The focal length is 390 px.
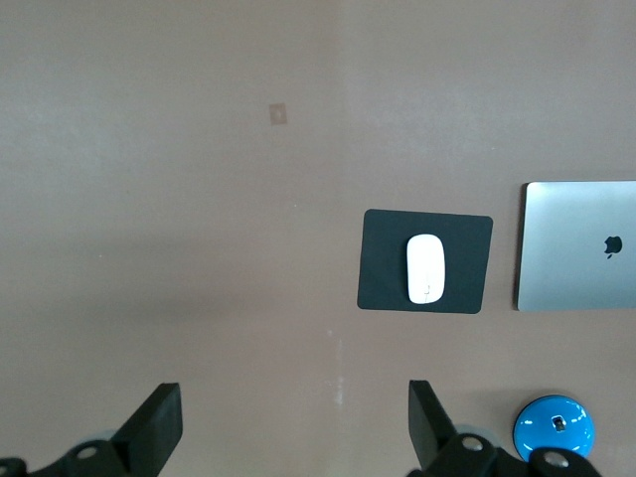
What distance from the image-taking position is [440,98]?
0.572 m

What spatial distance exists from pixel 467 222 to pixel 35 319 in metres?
0.698

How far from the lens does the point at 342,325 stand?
2.061 feet

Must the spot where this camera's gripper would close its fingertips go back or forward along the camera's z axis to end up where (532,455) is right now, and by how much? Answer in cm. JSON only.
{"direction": "back", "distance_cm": 6.7}

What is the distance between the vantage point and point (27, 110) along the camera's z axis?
546mm

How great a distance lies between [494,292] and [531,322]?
8.7 cm

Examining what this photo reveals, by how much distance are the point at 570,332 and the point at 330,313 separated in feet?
1.359

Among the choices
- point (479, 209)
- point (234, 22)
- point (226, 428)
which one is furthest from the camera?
point (226, 428)

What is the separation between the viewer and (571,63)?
57.2 centimetres

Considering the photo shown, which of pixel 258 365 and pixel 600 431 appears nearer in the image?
pixel 258 365

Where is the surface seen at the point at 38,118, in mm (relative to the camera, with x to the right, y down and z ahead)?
(-407, -179, 548)

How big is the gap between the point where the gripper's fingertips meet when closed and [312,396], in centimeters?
52.2

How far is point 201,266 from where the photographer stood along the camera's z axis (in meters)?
0.599

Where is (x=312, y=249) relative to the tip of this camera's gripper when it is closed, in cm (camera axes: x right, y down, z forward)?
(-0.3, -5.1, 43.9)

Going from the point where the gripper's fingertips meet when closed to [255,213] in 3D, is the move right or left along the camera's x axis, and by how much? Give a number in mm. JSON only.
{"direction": "left", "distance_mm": 89}

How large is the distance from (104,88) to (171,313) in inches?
13.63

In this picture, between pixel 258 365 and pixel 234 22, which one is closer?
pixel 234 22

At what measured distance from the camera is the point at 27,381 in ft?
2.026

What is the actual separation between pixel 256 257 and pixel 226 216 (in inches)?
3.13

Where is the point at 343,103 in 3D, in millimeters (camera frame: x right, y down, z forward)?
(33, -205, 566)

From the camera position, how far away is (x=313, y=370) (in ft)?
2.098

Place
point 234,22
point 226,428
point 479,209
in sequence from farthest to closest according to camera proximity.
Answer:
point 226,428 > point 479,209 > point 234,22

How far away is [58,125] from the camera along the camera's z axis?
0.551 metres

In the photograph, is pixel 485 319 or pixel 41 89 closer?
pixel 41 89

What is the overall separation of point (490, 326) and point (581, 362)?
183 mm

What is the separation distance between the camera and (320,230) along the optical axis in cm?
59.8

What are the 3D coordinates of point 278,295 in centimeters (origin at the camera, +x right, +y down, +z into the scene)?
(-6.7, 8.4, 61.4)
